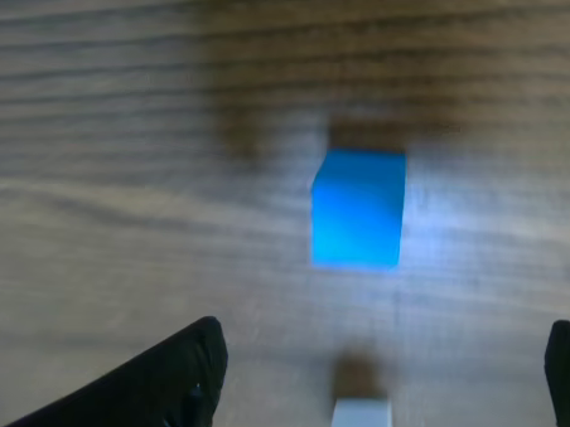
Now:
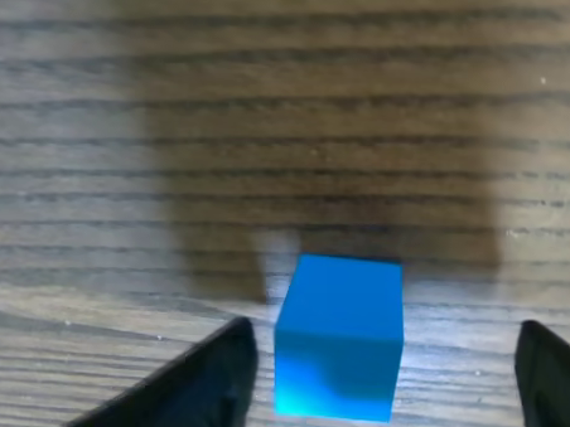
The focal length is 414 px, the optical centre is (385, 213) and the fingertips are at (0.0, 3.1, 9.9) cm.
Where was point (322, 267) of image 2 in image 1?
[344, 155]
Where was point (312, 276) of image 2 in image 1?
[338, 159]
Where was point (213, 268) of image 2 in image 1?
[260, 165]
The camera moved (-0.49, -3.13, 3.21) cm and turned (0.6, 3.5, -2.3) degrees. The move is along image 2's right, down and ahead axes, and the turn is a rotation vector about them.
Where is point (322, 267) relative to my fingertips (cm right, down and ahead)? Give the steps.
Match in image 1: (344, 155)
Lens distortion: small
Without the rotation = (344, 155) rotated by (-0.6, -3.5, 2.3) degrees = (321, 157)
Parallax in y = 157 - 267 = -110 px
Pixels from centre = 157 - 213 = -56 px
Depth = (focal length · move down - pixels from centre · move ahead) / parallax = (414 · (-3.13) - (-56) · 3.21) / (-110) = (-1295.82 - (-179.76)) / (-110) = -1116.06 / (-110) = 10.1 cm
Right of the camera = (x - centre x) · depth / focal length = (322 - 385) · 10.1 / 414 = -1.5 cm
Down from the camera = (y - centre y) · depth / focal length = (267 - 213) · 10.1 / 414 = 1.3 cm
Offset = (right, down, depth) - fingertips = (-1.5, 1.3, 10.1) - (0.0, 3.1, 9.9) = (-1.5, -1.8, 0.2) cm
Would the fingertips close on that exact spot? maybe
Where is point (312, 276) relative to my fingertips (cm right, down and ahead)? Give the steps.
Match in image 1: (338, 159)
Lens distortion: small
Without the rotation = (338, 159) rotated by (-0.6, -3.5, 2.3) degrees = (314, 161)
Parallax in y = 161 - 276 = -115 px
Pixels from centre = 161 - 213 = -52 px
Depth = (focal length · move down - pixels from centre · move ahead) / parallax = (414 · (-3.13) - (-52) · 3.21) / (-115) = (-1295.82 - (-166.92)) / (-115) = -1128.9 / (-115) = 9.8 cm
Right of the camera = (x - centre x) · depth / focal length = (312 - 385) · 9.8 / 414 = -1.7 cm
Down from the camera = (y - centre y) · depth / focal length = (276 - 213) · 9.8 / 414 = 1.5 cm
Offset = (right, down, depth) - fingertips = (-1.7, 1.5, 9.8) - (0.0, 3.1, 9.9) = (-1.7, -1.6, -0.1) cm
Would the fingertips close on that exact spot? maybe
